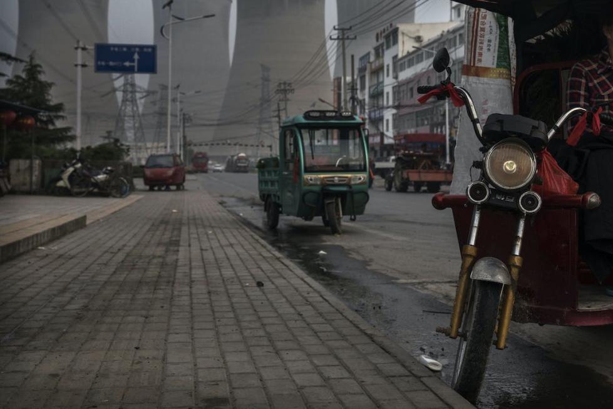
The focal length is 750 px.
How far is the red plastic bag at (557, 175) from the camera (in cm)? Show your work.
Edge pixels: (540, 152), (577, 193)
Actual size ~ 25.4 cm
Apparent size = sqrt((577 - 540)**2 + (193 - 152)**2) = 55 px
Depth = focal length * actual size / apparent size = 750 * 25.4 / 55 = 346.4 cm
